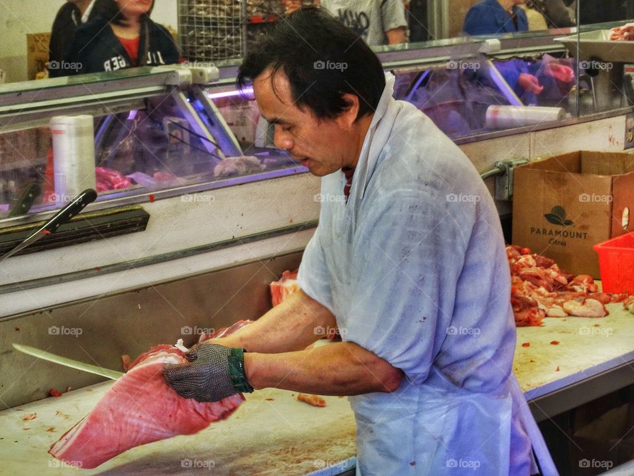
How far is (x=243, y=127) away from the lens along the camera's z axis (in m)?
3.22

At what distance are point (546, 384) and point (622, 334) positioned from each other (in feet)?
1.89

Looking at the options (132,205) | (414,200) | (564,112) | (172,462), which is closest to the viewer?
(414,200)

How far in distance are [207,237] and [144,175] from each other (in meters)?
0.30

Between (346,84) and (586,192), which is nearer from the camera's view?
(346,84)

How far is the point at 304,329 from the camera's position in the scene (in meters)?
2.25

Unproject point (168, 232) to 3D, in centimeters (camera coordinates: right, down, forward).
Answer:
(-49, -2, 275)

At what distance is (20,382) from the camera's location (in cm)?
244

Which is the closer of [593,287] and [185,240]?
[185,240]

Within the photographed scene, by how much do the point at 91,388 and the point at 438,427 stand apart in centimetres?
120

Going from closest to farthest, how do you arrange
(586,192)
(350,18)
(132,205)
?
(132,205) → (586,192) → (350,18)

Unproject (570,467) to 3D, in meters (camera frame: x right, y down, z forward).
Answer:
(1.06, 0.96, 3.47)

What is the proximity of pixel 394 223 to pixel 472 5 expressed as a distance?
349 cm

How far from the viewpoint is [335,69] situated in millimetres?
1743

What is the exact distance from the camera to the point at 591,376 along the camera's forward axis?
267 centimetres

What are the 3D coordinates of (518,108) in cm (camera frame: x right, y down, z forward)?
(95, -61, 391)

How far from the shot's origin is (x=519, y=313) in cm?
311

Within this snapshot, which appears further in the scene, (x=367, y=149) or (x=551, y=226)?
(x=551, y=226)

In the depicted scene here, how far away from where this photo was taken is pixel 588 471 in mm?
3546

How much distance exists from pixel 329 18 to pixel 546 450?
3.94 ft

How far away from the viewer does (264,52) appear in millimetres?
1785

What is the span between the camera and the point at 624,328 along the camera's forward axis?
3.00m

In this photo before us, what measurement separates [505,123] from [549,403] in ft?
5.48
